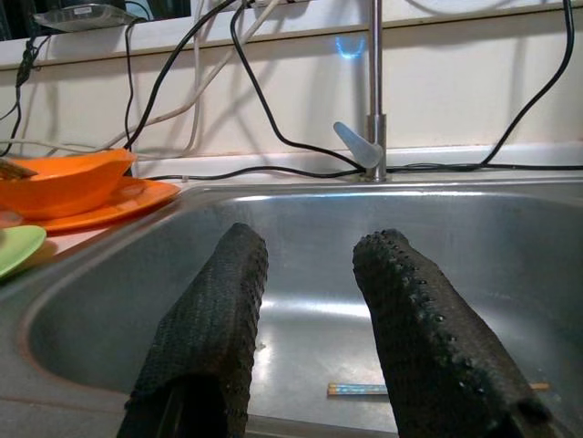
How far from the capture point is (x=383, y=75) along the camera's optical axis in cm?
49.6

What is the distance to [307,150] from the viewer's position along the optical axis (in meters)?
0.550

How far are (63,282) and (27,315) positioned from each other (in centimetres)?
4.7

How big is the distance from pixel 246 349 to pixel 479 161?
0.516 metres

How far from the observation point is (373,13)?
1.389 ft

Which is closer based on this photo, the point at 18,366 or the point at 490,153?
the point at 18,366

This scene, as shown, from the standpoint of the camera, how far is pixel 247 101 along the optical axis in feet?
1.822

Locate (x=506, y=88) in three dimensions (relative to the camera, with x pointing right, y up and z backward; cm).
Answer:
(28.3, 16.5, -47.2)

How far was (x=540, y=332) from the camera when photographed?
0.387 meters

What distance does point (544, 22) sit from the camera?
0.438 metres

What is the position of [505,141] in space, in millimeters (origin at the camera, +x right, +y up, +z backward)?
(296, 99, -495)

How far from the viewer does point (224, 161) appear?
582 millimetres

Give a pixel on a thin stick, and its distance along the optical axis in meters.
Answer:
[363,390], 0.378 meters

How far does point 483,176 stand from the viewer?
0.478 metres

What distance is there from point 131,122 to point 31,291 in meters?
0.412

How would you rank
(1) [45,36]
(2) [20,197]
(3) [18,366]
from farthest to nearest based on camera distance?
(1) [45,36] > (2) [20,197] > (3) [18,366]

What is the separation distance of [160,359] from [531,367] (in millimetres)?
440

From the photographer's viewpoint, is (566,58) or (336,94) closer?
(566,58)
